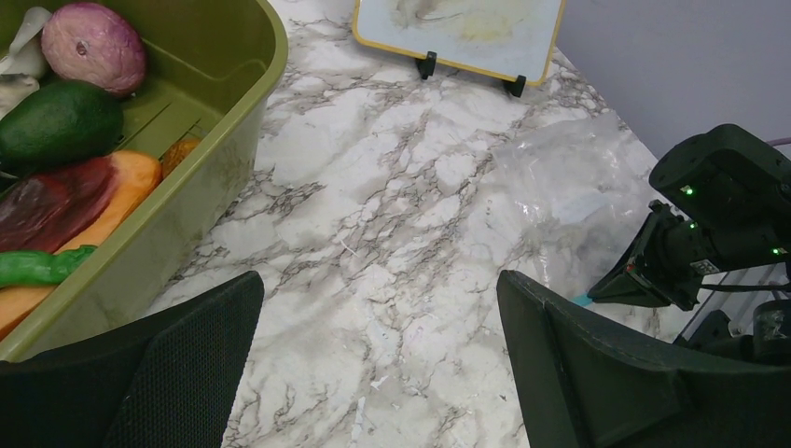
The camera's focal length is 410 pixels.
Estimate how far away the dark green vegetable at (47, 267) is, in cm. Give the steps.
Actual size ≈ 2.0 cm
Endpoints: (47, 253), (49, 284)
Size in the image = √((49 − 47)² + (284 − 253)²) = 31 px
Depth = focal length × actual size / size in the image = 410 × 2.0 / 31 = 26.5 cm
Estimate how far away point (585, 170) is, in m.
0.604
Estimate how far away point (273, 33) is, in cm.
28.6
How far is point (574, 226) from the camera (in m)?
0.542
